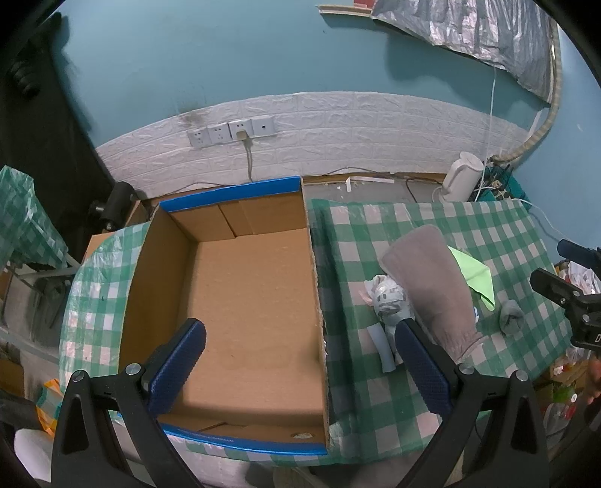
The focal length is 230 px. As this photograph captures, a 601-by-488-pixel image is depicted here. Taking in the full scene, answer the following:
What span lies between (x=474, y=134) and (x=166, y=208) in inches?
46.47

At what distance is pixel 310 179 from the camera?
972mm

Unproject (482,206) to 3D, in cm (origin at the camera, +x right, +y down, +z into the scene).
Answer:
(41.5, -10.7, 39.4)

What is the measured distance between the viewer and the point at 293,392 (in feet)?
0.845

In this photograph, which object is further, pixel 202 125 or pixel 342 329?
pixel 202 125

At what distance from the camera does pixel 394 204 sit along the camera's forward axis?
0.394 m

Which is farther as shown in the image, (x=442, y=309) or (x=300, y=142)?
(x=300, y=142)

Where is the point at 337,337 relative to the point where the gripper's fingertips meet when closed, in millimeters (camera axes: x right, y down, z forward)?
(51, 76, 157)

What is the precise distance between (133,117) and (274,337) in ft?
3.073

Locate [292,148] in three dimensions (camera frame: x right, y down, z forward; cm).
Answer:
(-2.7, -41.2, 84.3)

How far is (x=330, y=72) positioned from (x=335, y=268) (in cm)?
65.7

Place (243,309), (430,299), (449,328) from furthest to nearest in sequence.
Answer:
(243,309) > (430,299) > (449,328)

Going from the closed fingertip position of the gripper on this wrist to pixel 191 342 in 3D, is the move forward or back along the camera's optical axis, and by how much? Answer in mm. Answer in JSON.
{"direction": "back", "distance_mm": 41}

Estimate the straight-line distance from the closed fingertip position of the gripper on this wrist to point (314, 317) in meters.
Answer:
0.189

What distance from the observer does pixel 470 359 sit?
0.256 meters

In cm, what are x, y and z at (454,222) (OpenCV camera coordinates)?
(31.5, -6.3, 38.7)

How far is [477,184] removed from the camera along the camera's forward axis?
73.5 centimetres

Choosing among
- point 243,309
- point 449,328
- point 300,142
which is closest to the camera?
point 449,328

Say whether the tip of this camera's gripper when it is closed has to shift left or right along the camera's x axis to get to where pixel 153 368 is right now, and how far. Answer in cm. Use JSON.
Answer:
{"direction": "left", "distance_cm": 5.3}

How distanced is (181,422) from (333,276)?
293mm

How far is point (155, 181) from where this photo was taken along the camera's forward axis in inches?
35.34

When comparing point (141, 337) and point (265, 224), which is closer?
point (141, 337)

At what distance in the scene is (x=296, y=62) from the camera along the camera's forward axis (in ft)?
1.791

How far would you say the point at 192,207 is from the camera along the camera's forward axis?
32.2 centimetres

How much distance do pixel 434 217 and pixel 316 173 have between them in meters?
0.654

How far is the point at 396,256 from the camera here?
0.327 m

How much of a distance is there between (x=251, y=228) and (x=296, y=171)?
2.125 ft
